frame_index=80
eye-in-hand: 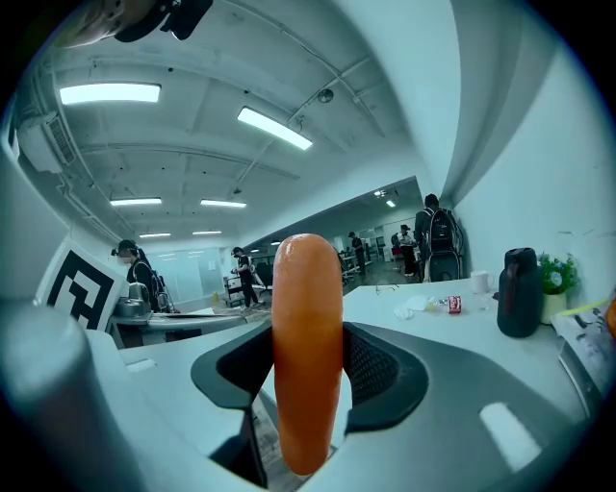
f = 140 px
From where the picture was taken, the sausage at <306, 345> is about 0.08m away.
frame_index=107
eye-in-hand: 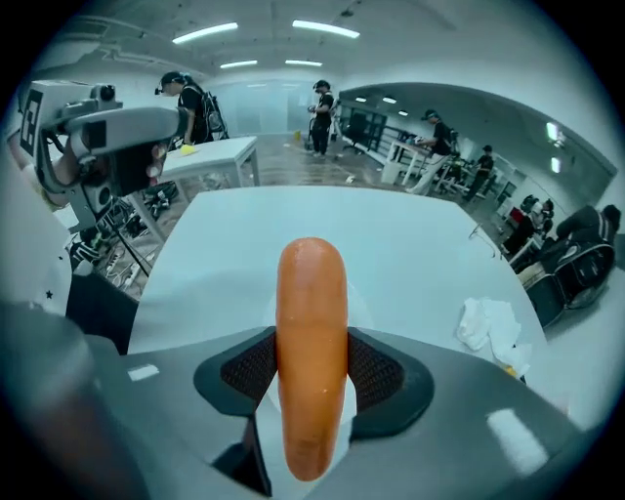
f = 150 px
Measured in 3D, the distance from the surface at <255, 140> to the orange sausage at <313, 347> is 1.10m.
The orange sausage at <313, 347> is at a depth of 0.07m.
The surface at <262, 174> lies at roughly 2.26m from the camera.
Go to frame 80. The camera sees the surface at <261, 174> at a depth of 3.43m.
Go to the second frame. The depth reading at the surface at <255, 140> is 0.77m.
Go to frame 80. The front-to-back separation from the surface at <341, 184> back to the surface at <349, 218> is 2.25m.
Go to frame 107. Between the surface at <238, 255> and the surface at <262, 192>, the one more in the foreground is the surface at <238, 255>.
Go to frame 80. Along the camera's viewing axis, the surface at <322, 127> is 2.04m out.
